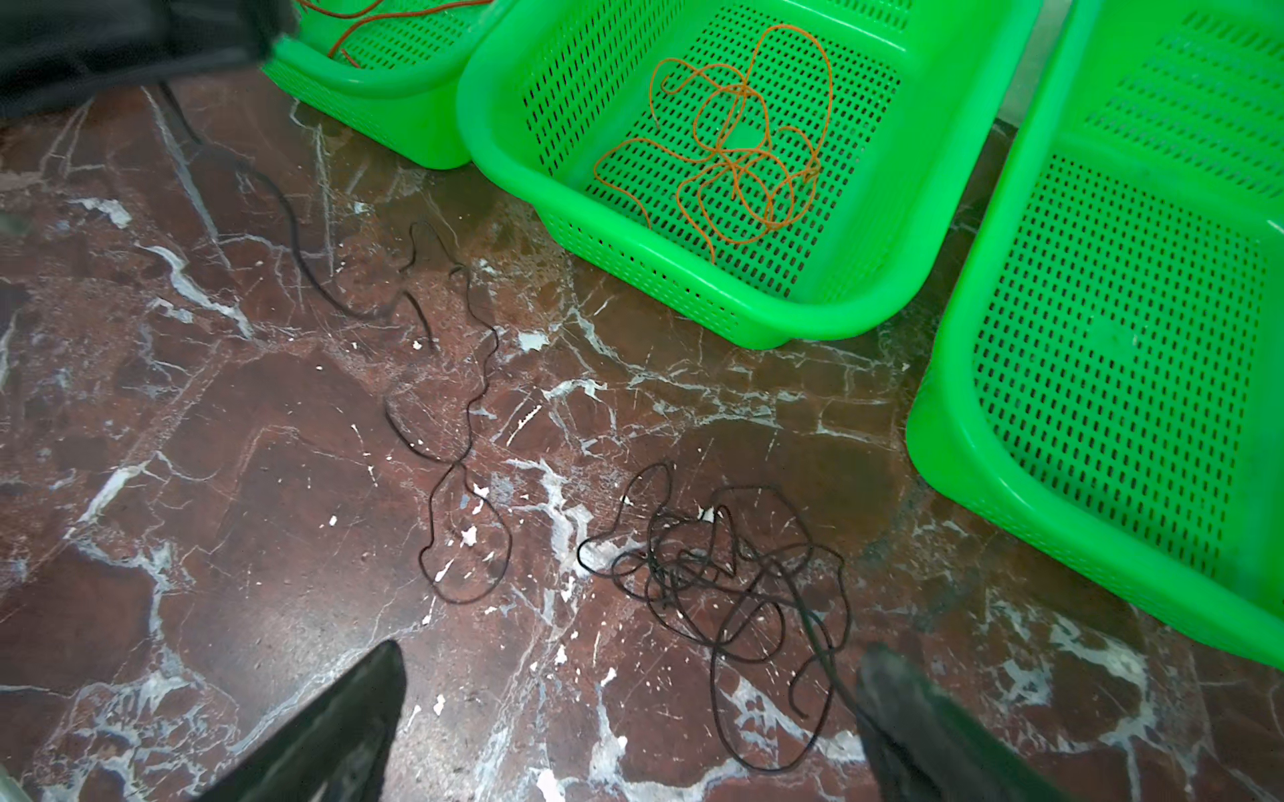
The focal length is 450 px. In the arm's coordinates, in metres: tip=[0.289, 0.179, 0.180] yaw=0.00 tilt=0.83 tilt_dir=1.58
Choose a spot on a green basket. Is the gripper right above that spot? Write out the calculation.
Green basket: pixel (555, 81)
Where the gripper would land: (625, 616)
Gap right in the image ≈ -0.044 m
Gap up in the image ≈ 0.305 m
Image right, in the arm's axes = (cos(yaw), sin(yaw)) = (cos(0.00), sin(0.00)) = (1.000, 0.000)
Image up, in the arm's axes = (-sin(yaw), cos(yaw)) = (0.000, 1.000)
Move = gap right × image right + gap up × image up = -0.044 × (1.000, 0.000) + 0.305 × (0.000, 1.000) = (-0.044, 0.305) m
Goal = tip + move = (0.289, 0.179) + (-0.044, 0.305) = (0.245, 0.484) m
Length of the move = √((-0.044)² + 0.305²) = 0.308 m
Lined up (within 0.02 m)? 0.308 ≥ 0.02, so no
